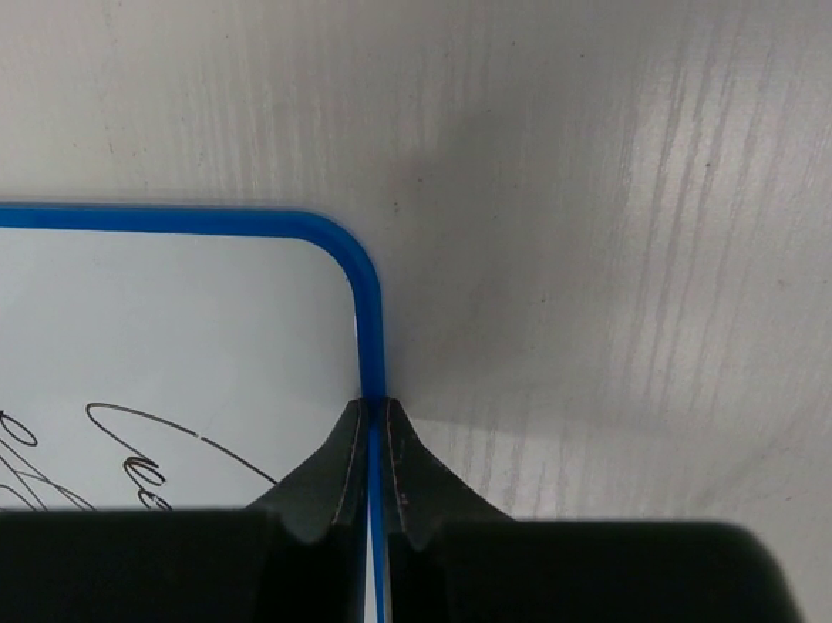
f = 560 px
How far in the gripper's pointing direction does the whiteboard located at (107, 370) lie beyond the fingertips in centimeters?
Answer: 2.5 cm.
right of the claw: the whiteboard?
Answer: Nope.
